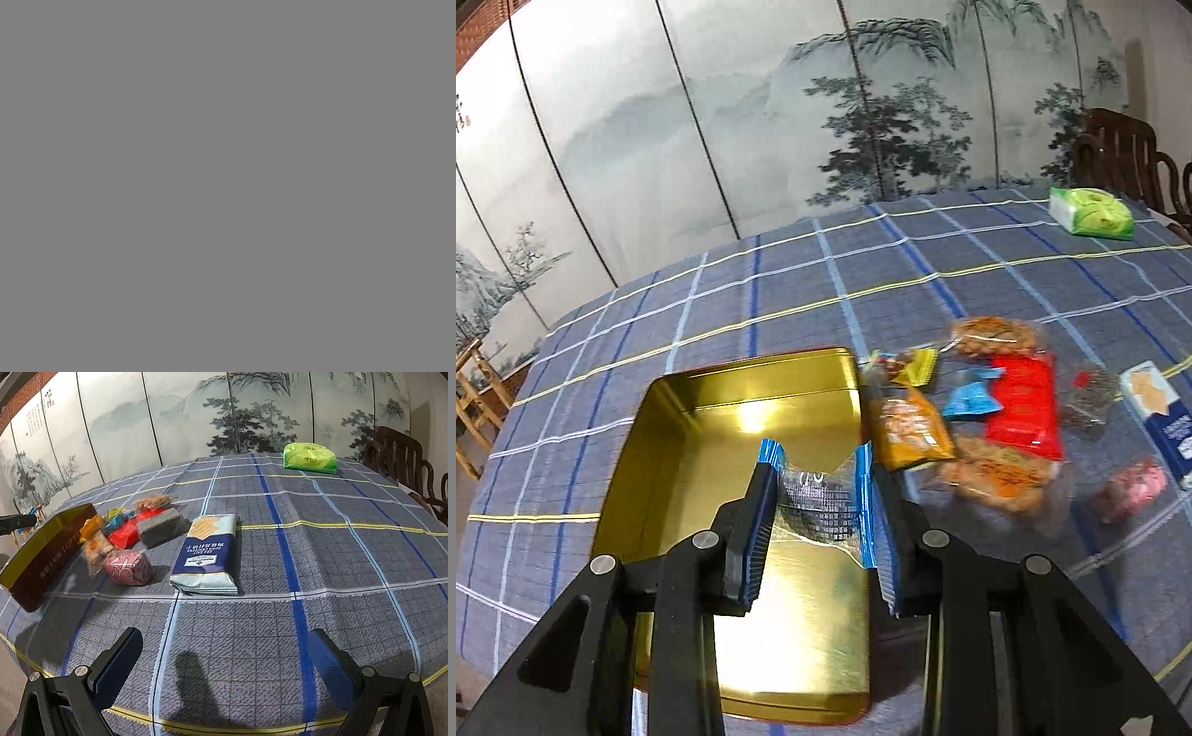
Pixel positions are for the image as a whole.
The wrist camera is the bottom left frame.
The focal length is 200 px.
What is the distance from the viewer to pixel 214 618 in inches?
5.94

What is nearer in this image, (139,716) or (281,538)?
(139,716)

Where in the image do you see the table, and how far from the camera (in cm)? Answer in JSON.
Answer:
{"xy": [318, 579], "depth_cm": 16.6}

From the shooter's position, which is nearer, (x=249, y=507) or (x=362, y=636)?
(x=362, y=636)

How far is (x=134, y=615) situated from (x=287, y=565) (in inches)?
6.09

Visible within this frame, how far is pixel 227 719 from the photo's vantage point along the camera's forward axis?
0.291 feet

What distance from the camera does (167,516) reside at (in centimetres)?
24.5

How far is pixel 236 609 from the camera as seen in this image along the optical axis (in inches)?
6.09

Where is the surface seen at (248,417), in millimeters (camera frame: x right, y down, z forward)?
(137, -792, 926)

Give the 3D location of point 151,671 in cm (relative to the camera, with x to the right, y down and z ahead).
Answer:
(-5.5, 8.6, 11.8)

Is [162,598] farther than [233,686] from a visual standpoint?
Yes

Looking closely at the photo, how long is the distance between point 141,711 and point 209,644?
0.245 ft

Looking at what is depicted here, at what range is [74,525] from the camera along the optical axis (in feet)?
0.891

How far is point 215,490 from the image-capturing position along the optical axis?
359 mm

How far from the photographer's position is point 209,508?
30.4 centimetres

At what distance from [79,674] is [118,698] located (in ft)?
0.257

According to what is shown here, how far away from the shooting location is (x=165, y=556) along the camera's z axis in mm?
222

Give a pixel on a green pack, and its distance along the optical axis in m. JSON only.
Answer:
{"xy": [310, 459], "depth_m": 0.399}

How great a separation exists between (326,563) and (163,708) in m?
0.194
